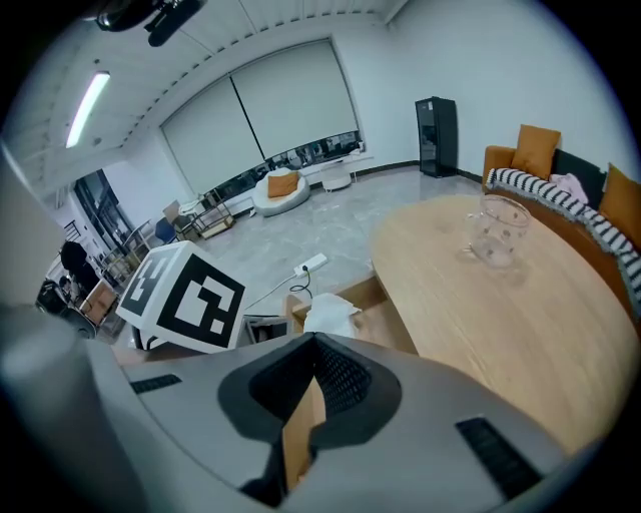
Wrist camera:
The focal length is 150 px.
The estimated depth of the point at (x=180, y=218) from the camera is 2.37 meters.
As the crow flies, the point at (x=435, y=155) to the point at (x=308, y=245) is 2.00 meters.
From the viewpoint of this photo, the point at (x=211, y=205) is 2.63 meters away.
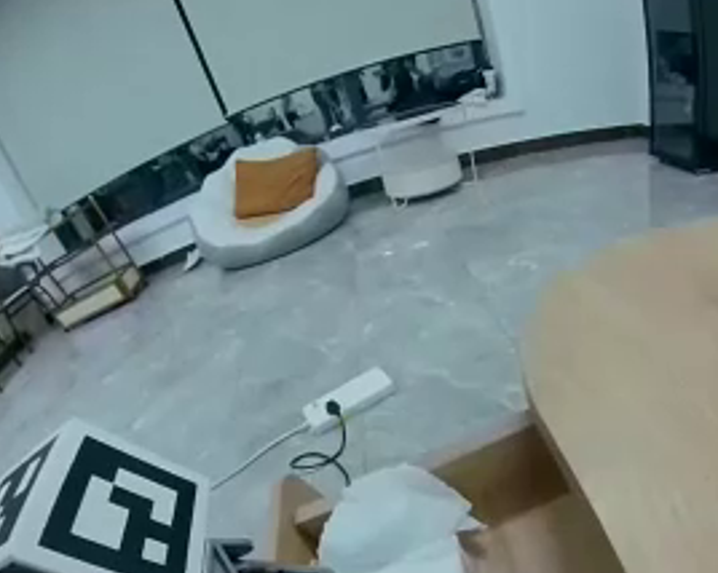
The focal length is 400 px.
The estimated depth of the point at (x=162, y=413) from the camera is 1.19 meters.
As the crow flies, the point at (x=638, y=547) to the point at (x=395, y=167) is 2.30 meters.
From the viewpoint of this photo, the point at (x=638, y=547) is 0.13 meters away.
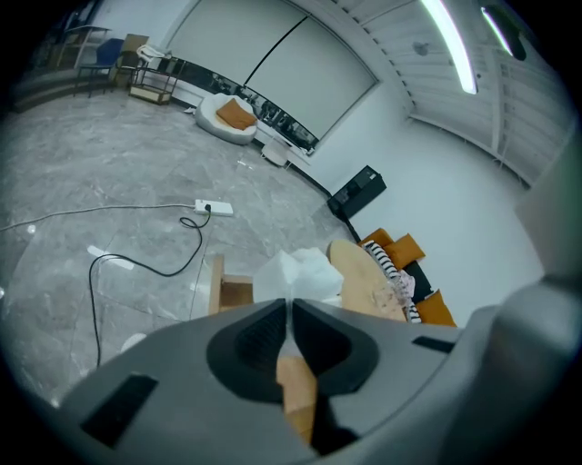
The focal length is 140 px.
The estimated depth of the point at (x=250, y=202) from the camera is 1.02 meters.
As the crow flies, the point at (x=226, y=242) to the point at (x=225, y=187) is 0.49 meters.
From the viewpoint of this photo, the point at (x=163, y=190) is 0.58 meters away.
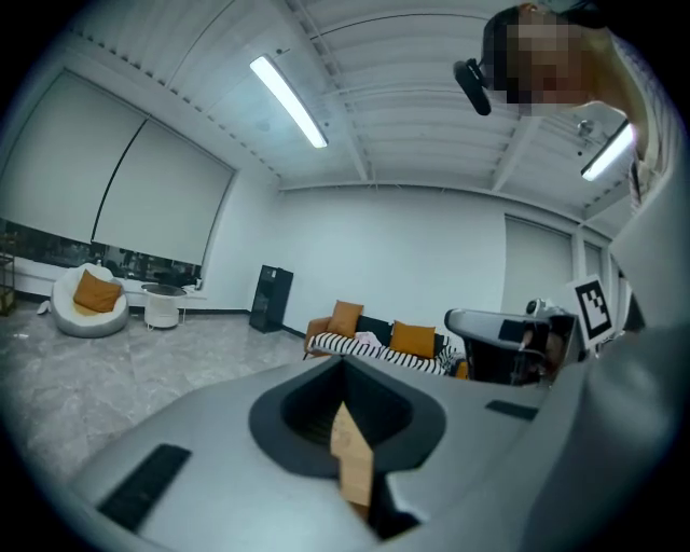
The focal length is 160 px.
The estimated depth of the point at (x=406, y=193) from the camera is 2.19 meters.
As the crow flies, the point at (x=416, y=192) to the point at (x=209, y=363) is 3.26 meters.
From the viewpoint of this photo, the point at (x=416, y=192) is 2.14 meters away.
